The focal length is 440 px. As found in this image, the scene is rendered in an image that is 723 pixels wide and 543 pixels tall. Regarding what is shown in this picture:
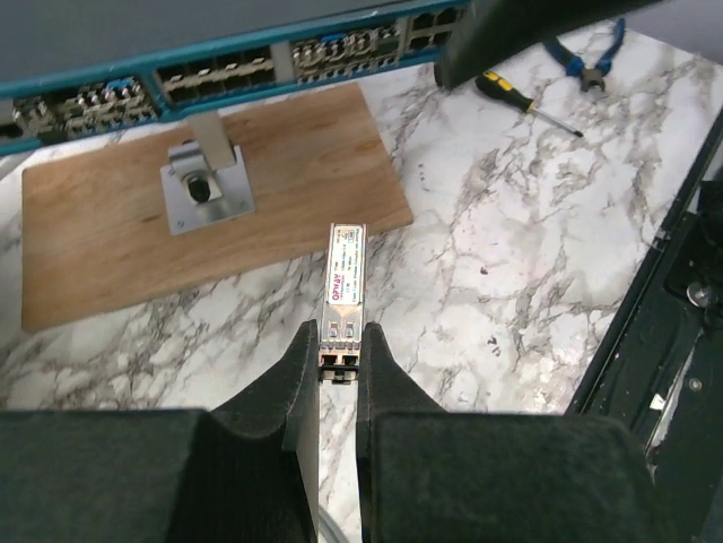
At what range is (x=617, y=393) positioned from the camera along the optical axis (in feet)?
1.429

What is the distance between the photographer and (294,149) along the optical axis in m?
0.546

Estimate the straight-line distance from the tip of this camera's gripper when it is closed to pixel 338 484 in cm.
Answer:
9.5

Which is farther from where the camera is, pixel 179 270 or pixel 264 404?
pixel 179 270

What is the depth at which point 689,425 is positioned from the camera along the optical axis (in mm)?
420

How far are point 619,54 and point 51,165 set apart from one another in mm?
771

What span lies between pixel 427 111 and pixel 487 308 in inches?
10.89

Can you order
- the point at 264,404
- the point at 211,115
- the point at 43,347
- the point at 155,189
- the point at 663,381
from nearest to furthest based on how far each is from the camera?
the point at 264,404 → the point at 211,115 → the point at 663,381 → the point at 43,347 → the point at 155,189

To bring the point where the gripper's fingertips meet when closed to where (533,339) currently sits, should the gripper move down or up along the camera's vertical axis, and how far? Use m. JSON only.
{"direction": "down", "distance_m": 0.046}

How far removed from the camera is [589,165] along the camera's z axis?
540 millimetres

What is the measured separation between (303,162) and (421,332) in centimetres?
24.9

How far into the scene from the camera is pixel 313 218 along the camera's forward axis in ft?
1.664

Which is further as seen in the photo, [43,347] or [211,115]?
[43,347]

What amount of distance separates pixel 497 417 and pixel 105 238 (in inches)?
22.28

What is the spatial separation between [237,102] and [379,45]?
0.277 feet

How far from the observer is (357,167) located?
0.533m

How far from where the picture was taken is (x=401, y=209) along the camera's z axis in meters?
0.510

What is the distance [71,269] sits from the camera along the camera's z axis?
49.1cm

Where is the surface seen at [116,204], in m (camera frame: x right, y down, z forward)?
(-0.296, -0.087, 0.523)

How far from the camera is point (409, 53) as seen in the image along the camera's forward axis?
0.843ft

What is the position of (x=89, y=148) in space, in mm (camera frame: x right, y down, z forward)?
(-360, -167, 572)

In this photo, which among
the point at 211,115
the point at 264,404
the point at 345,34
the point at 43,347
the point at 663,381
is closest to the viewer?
the point at 264,404

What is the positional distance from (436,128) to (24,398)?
0.556m

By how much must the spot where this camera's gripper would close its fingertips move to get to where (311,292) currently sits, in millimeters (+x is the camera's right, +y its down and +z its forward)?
(-52, -2, 337)

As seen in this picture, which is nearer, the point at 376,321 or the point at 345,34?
the point at 345,34

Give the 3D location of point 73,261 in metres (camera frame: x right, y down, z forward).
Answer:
(-0.329, -0.017, 0.494)

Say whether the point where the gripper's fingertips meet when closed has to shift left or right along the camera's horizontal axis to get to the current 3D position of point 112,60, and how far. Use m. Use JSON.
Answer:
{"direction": "left", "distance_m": 0.112}
